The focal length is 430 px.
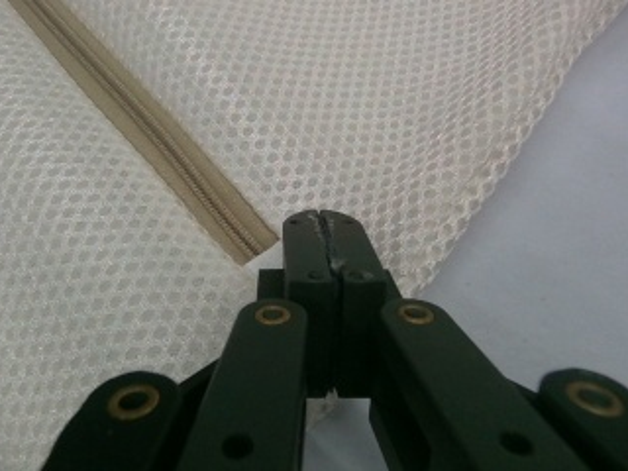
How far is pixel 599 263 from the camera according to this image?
11.6 centimetres

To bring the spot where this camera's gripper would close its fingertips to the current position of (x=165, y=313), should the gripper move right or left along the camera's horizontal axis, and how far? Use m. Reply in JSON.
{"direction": "left", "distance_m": 0.034}

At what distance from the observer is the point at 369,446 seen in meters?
0.09

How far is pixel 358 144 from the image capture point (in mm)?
115

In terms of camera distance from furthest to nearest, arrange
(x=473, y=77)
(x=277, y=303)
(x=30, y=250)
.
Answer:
(x=473, y=77) > (x=30, y=250) > (x=277, y=303)

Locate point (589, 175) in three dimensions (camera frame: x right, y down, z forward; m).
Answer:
(0.080, -0.017, 0.127)

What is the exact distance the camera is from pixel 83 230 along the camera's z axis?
3.65 inches

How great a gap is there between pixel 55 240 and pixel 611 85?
0.17m

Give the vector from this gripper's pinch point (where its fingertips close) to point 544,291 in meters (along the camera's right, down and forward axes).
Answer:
(0.056, 0.008, 0.001)

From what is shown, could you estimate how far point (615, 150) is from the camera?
131 millimetres

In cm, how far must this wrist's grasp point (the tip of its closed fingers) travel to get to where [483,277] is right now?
4.2

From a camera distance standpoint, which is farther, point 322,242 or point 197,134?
point 197,134

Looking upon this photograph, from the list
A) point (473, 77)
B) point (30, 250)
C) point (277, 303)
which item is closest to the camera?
point (277, 303)

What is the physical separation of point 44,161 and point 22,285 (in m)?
0.03

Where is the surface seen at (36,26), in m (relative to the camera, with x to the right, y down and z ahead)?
(-0.093, -0.070, 0.138)

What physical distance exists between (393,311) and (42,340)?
72 millimetres

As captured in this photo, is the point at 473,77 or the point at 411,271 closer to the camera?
the point at 411,271

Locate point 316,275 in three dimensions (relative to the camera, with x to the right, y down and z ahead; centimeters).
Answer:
(0.0, 0.7, 7.4)

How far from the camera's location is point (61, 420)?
3.13 inches

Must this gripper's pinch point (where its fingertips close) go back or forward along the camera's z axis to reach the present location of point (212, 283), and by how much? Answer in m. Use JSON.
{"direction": "back", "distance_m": 0.022}

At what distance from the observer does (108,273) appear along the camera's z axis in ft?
0.29

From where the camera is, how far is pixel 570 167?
12.8 centimetres

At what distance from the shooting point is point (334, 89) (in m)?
0.13

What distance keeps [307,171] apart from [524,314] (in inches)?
2.61

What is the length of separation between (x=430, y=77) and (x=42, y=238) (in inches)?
4.40

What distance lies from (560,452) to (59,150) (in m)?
0.11

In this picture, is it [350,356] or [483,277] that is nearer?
[350,356]
